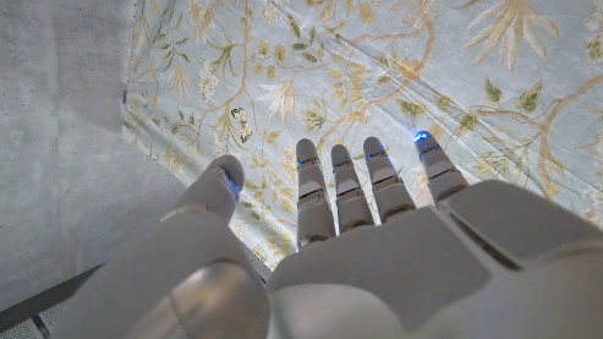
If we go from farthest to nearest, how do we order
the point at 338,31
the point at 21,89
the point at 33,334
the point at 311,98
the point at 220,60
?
1. the point at 33,334
2. the point at 21,89
3. the point at 220,60
4. the point at 311,98
5. the point at 338,31

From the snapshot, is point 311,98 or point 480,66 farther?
point 311,98

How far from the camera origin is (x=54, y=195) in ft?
3.44

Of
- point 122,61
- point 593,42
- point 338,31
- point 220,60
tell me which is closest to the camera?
point 593,42

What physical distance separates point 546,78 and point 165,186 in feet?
4.90

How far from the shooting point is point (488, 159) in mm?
420

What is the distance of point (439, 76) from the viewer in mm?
437

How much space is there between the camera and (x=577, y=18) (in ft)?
1.09

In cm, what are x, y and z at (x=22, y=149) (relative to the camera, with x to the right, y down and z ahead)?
(-82.4, -5.5, 89.8)

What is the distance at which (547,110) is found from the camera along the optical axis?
1.202 ft

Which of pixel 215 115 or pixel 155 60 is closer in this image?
pixel 215 115

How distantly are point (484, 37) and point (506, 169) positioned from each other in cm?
19.4

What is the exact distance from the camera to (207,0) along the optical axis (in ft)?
2.29

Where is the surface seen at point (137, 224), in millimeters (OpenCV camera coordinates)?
(-799, 249, 1435)

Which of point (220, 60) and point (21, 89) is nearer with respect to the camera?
point (220, 60)

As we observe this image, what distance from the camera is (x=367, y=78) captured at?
1.663ft

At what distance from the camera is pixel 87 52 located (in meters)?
0.88

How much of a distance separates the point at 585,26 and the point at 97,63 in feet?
3.86

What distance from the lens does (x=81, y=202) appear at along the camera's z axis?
1143 mm

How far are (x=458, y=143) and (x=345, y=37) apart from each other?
27.6 cm

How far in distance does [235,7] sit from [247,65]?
121 millimetres

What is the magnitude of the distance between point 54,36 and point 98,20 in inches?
4.50

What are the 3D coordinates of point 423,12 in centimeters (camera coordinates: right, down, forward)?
(20.5, -24.0, 43.2)
